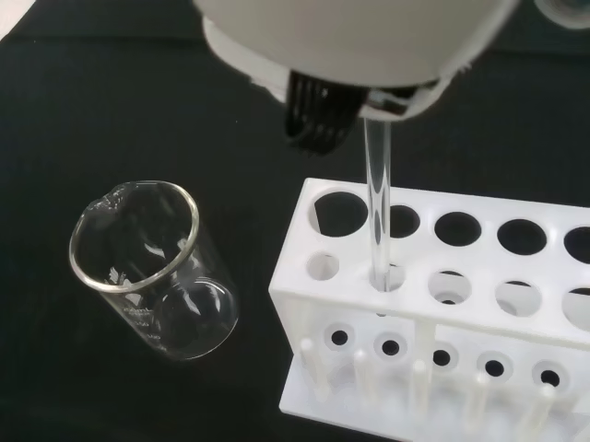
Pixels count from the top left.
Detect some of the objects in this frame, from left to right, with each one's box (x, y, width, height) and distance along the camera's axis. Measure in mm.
clear glass beaker: [69, 181, 169, 179], 337 mm
white test tube rack: [269, 179, 321, 263], 326 mm

